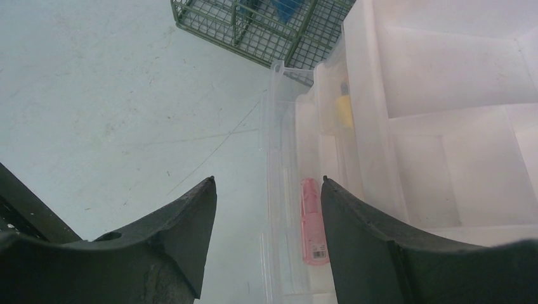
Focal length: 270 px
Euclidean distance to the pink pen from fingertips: 4.5 in
